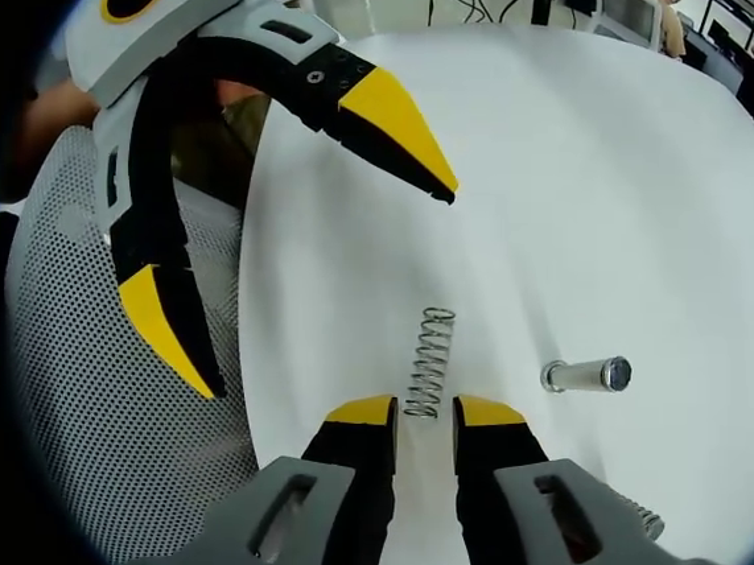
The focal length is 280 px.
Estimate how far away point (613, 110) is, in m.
0.190
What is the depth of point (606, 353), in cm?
12.0
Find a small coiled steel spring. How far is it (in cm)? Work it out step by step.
Position in the image: (432, 362)
Edges: (414, 359), (446, 366)
Apparent span = √((446 − 414)² + (366 − 359)²) = 33 px
Actual span ≈ 1.6 cm
Distance from the camera = focal length × actual span / apparent span = 280 × 1.6 / 33 = 13.6 cm
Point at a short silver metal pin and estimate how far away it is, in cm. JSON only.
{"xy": [586, 375], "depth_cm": 8.0}
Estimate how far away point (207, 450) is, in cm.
11.2
